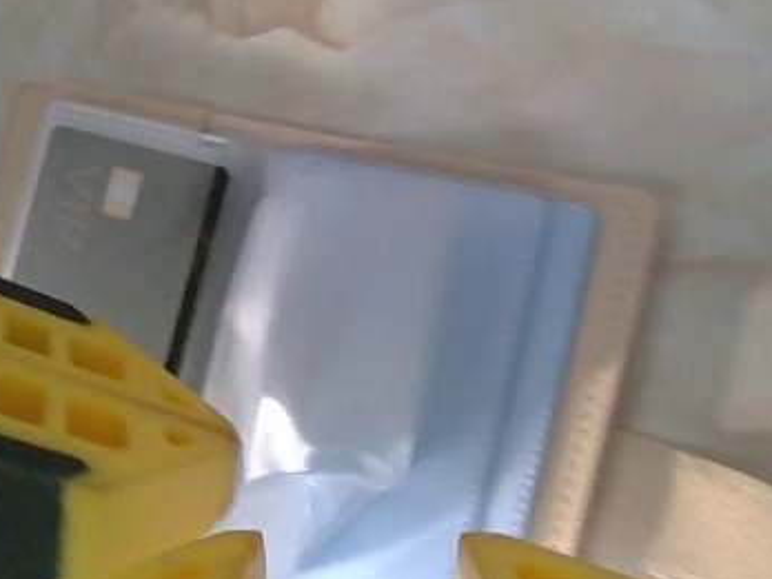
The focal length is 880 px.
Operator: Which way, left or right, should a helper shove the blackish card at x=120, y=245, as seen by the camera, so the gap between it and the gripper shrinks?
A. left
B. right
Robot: B. right
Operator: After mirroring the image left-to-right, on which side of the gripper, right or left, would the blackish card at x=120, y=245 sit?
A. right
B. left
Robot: A. right
